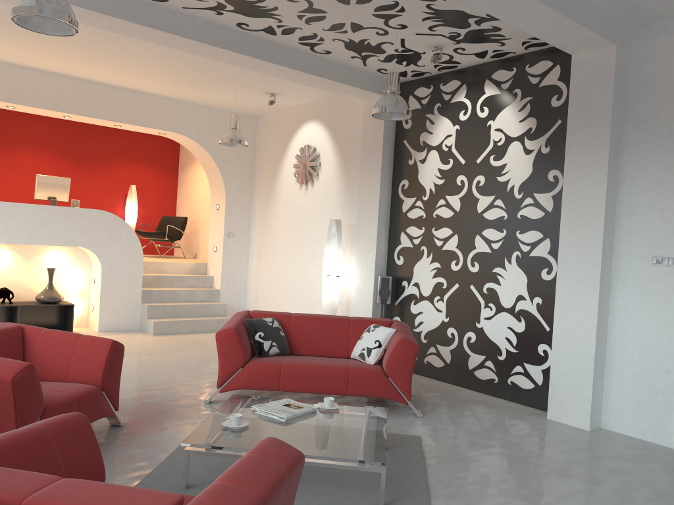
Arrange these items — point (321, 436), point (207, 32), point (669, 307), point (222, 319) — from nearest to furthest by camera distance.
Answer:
point (321, 436) → point (669, 307) → point (207, 32) → point (222, 319)

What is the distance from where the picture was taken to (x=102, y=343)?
4168mm

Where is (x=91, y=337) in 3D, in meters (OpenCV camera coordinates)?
(-1.77, 0.61, 4.21)

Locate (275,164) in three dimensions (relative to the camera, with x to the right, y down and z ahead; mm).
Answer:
(-981, -1411, 9304)

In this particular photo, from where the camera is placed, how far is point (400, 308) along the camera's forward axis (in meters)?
7.06

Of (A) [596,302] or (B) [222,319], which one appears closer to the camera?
(A) [596,302]

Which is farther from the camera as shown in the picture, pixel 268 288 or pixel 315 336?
pixel 268 288

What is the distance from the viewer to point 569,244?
521 cm

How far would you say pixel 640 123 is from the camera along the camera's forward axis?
4.97 metres

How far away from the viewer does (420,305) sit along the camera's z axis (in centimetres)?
681

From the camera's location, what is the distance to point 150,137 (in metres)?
11.7

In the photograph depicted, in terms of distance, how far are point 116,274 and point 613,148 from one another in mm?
6640

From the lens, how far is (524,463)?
4127 mm

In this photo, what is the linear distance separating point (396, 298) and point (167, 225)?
5247mm

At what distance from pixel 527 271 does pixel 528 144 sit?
1.26 m

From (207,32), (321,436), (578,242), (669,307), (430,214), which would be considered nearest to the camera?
(321,436)

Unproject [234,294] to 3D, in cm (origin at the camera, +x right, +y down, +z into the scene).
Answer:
(-170, 70, 968)

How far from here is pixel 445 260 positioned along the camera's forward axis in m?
6.55

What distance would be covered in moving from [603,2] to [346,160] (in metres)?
3.96

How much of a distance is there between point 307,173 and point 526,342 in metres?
4.15

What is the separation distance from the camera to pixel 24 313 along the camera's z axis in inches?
318

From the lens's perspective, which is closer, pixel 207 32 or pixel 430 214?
pixel 207 32

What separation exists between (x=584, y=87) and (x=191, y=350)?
5.36m
